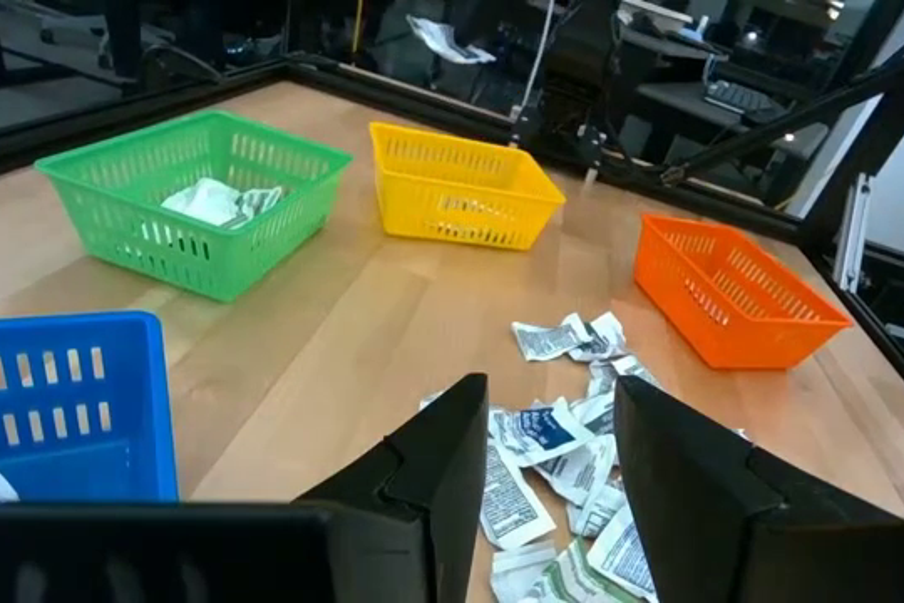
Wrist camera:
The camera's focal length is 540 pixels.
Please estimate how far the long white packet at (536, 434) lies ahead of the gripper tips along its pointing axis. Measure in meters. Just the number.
0.144
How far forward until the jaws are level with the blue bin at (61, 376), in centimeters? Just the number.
8.4
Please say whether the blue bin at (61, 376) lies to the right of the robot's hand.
No
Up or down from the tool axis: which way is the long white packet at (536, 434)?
down
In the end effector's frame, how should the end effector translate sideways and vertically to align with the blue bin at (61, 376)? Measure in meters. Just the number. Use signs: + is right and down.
[-0.174, 0.038]
